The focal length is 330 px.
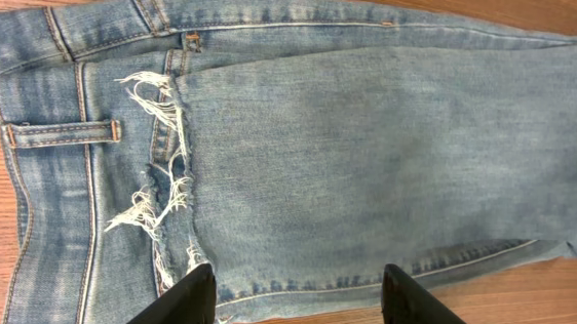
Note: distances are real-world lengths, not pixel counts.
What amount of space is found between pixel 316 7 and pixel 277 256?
0.603 ft

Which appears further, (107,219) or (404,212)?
(404,212)

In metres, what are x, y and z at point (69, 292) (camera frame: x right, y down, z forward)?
(-0.142, 0.085, 0.220)

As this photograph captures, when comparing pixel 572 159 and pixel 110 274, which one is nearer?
pixel 110 274

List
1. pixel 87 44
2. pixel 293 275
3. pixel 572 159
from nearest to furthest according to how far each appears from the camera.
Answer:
pixel 87 44
pixel 293 275
pixel 572 159

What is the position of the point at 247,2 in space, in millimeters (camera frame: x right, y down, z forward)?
(-26, -104, 218)

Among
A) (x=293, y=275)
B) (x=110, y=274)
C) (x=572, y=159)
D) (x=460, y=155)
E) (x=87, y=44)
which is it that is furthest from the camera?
(x=572, y=159)

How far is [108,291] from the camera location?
0.740 ft

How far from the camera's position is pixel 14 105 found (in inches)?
7.67

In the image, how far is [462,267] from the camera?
31.3 cm

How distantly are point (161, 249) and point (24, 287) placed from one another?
3.31 inches

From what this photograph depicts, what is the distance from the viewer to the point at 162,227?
0.23m

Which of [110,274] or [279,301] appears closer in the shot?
[110,274]

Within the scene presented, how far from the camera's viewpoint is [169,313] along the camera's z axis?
2.61 inches

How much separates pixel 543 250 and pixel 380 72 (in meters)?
0.26

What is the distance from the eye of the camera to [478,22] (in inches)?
10.59

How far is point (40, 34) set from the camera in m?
0.19

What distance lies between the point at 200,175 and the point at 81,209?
0.246ft

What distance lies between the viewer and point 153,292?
23.6 cm

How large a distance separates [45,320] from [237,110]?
7.32 inches

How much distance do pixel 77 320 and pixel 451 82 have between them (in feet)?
1.07

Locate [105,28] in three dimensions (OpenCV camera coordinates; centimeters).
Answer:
(-10.8, -7.9, 20.0)

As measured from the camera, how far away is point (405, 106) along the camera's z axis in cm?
25.9
